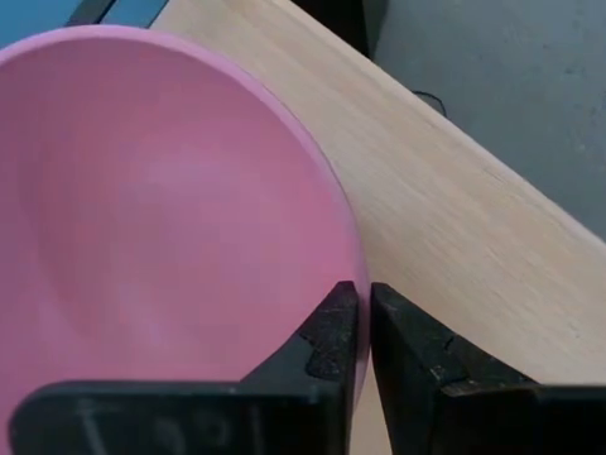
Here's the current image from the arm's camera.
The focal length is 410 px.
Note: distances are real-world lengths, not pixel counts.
A straight line from the point at 388,24 to the point at 599,82 would be 24 inches long.
A straight line from the point at 6,185 to the point at 59,231 would be 1 inch long.
A straight line from the point at 70,202 to the point at 600,54 would be 54 inches long.
From the camera's viewpoint, the closer of the point at 101,101 and the point at 600,54 is the point at 101,101.
The point at 599,82 has a depth from the camera of 42 inches.
From the viewpoint of this photo, the point at 388,24 is 47 inches away.
The z-distance from the camera to the point at 6,185 is 6 inches.
